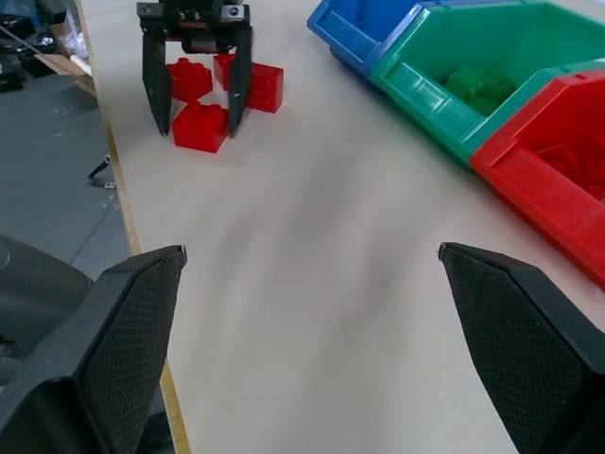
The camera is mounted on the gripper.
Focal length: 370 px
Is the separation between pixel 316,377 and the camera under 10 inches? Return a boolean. True
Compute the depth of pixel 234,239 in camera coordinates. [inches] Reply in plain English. From the viewpoint of this photo, pixel 234,239 is 8.4 inches away.
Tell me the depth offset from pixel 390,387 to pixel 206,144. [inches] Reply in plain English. Compared with pixel 390,387, pixel 206,144 is farther from the lens by 4.0 inches.
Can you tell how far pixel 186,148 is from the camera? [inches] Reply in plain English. From the lens, pixel 186,148 is about 10.6 inches away.
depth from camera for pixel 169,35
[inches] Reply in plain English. The range from the camera to pixel 169,35 is 10.7 inches.
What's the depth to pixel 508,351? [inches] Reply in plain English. Pixel 508,351 is at a depth of 2.9 inches.
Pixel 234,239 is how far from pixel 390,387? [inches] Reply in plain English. Measured point to point, pixel 390,387 and pixel 234,239 are 4.4 inches apart.
